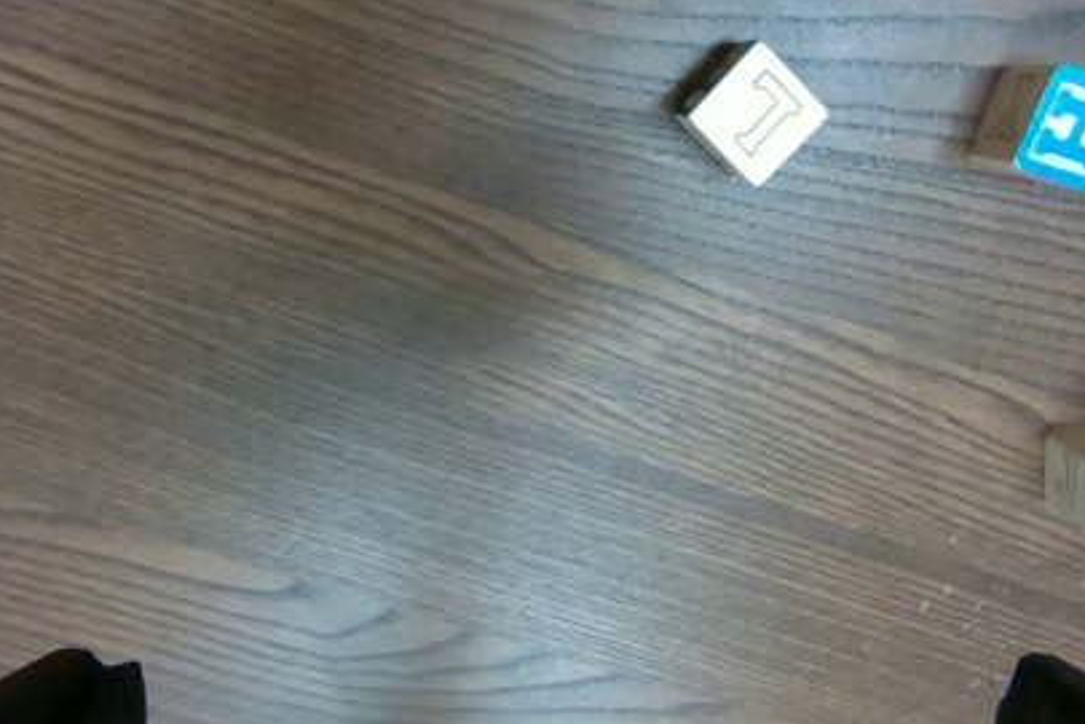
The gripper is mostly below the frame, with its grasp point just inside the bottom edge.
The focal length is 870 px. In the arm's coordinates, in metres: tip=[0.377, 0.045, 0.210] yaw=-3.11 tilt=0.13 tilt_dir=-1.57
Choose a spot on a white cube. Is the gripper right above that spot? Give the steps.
White cube: at (754, 113)
Spot straight below the gripper: (529, 292)
Offset right in the picture ≈ 0.065 m
Offset up in the picture ≈ 0.060 m
Picture right, in the arm's axes = (cos(yaw), sin(yaw)) = (cos(-3.11), sin(-3.11)) = (-1.000, -0.032)
Picture up, in the arm's axes = (-sin(yaw), cos(yaw)) = (0.032, -1.000)
Move = offset right * picture right + offset up * picture up = 0.065 * (-1.000, -0.032) + 0.060 * (0.032, -1.000) = (-0.063, -0.062) m
Goal = tip + move = (0.377, 0.045) + (-0.063, -0.062) = (0.314, -0.017) m
Distance to move = sqrt((-0.063)^2 + (-0.062)^2) = 0.088 m
Lined up (within 0.02 m)? 0.088 >= 0.02, so no
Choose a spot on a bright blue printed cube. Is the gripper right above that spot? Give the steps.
Bright blue printed cube: at (1062, 113)
Spot straight below the gripper: (529, 292)
Offset right in the picture ≈ 0.155 m
Offset up in the picture ≈ 0.062 m
Picture right, in the arm's axes = (cos(yaw), sin(yaw)) = (cos(-3.11), sin(-3.11)) = (-1.000, -0.032)
Picture up, in the arm's axes = (-sin(yaw), cos(yaw)) = (0.032, -1.000)
Move = offset right * picture right + offset up * picture up = 0.155 * (-1.000, -0.032) + 0.062 * (0.032, -1.000) = (-0.153, -0.067) m
Goal = tip + move = (0.377, 0.045) + (-0.153, -0.067) = (0.224, -0.022) m
Distance to move = sqrt((-0.153)^2 + (-0.067)^2) = 0.167 m
Lined up (within 0.02 m)? 0.167 >= 0.02, so no
